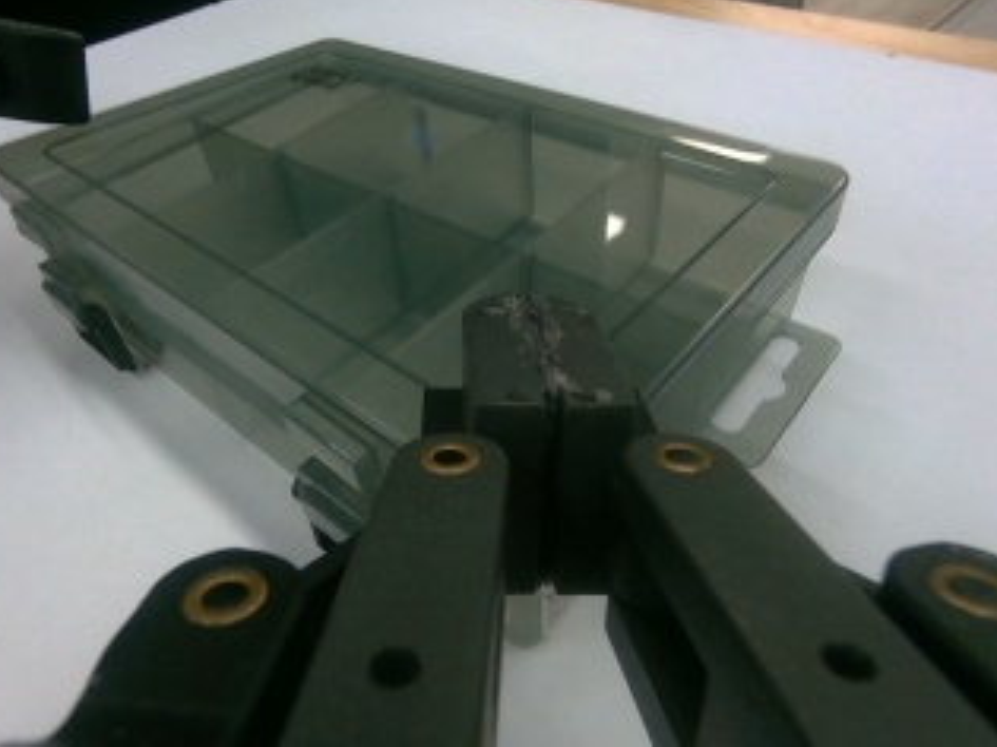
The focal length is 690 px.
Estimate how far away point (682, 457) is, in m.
0.07
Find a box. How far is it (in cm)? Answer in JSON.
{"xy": [276, 216], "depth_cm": 21.8}
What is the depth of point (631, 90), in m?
0.32
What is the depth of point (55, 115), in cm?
18.9
